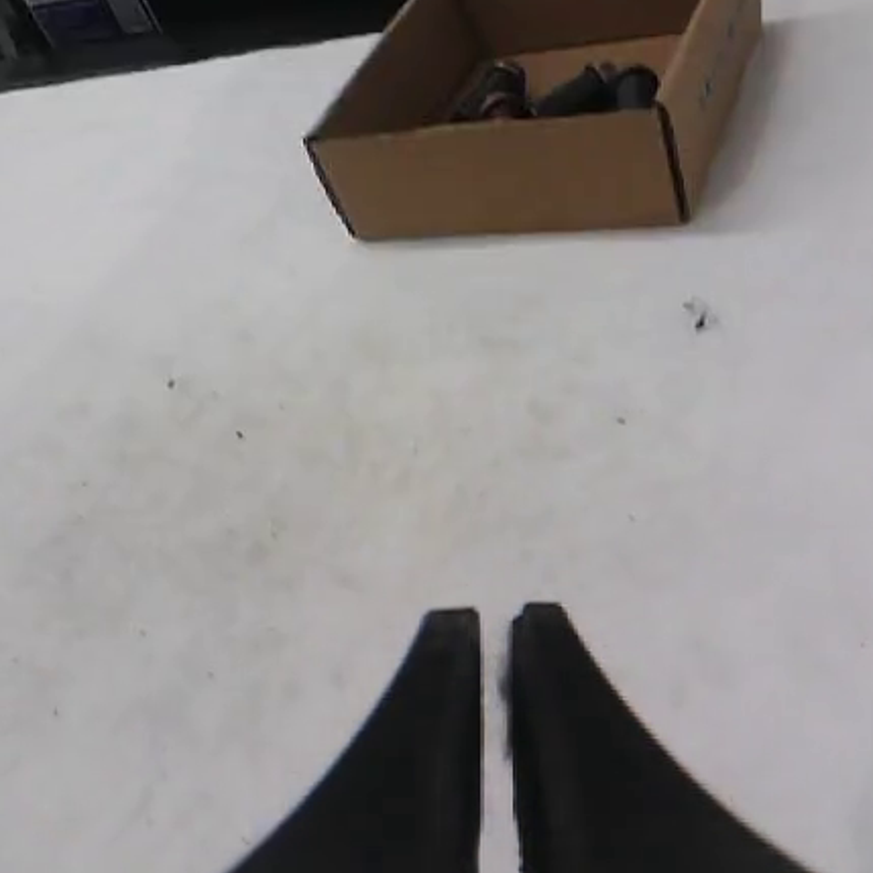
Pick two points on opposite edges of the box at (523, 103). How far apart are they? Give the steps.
Actual span ~ 16.5 cm
Endpoints: (334, 103), (733, 103)
Span in pixels = 733 - 334 = 399 px
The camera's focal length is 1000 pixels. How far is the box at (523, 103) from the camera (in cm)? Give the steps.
Distance from the camera = focal length * actual span / span in pixels = 1000 * 16.5 / 399 = 41.4 cm
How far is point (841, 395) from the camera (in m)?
0.294
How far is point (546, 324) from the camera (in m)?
0.360
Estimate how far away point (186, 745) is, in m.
0.276
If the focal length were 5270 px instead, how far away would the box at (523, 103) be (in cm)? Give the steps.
Distance from the camera = focal length * actual span / span in pixels = 5270 * 16.5 / 399 = 217.9 cm
